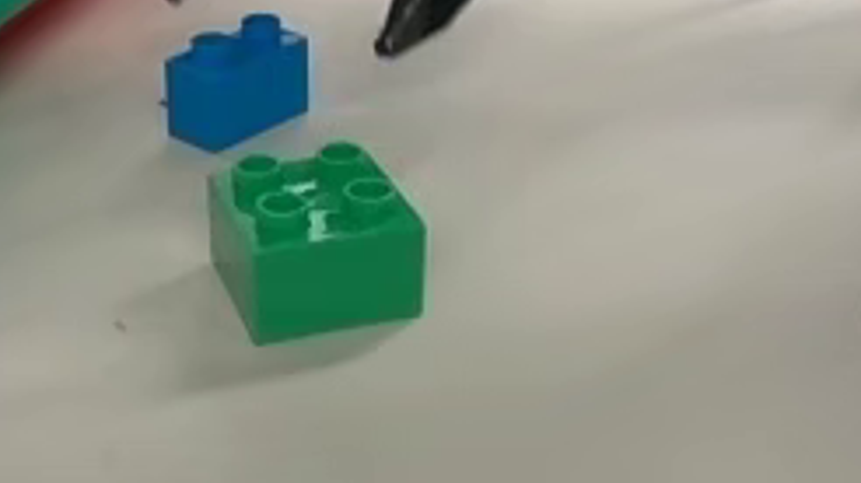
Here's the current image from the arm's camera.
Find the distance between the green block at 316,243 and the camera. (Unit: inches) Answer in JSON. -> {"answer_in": 9.4}
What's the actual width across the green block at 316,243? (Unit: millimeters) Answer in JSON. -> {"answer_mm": 39}
